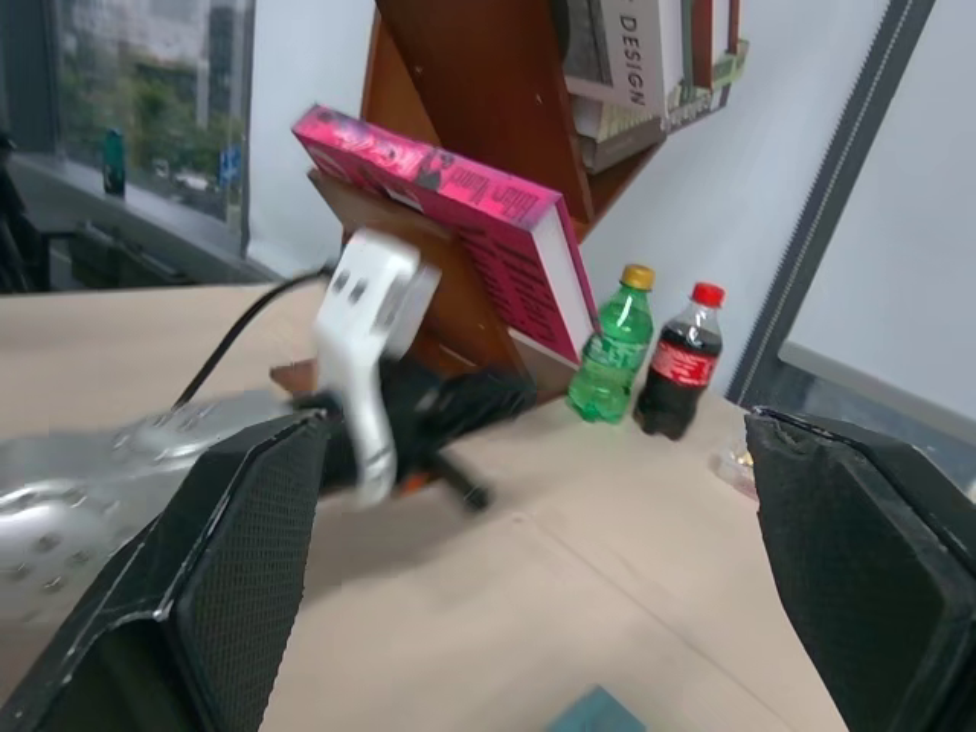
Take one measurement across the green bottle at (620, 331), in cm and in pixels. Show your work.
Actual span ≈ 15.6 cm
Edges: (590, 421), (642, 267)
Span in the image = sqrt((642 - 590)^2 + (421 - 267)^2) = 163 px
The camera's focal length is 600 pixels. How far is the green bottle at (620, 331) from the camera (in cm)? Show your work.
Distance = focal length * actual span / span in the image = 600 * 15.6 / 163 = 57.4 cm
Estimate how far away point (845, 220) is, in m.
0.750
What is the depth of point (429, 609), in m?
0.346
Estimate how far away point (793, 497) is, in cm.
8.5
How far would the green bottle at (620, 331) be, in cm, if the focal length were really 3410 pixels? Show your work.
Distance = focal length * actual span / span in the image = 3410 * 15.6 / 163 = 326.4 cm
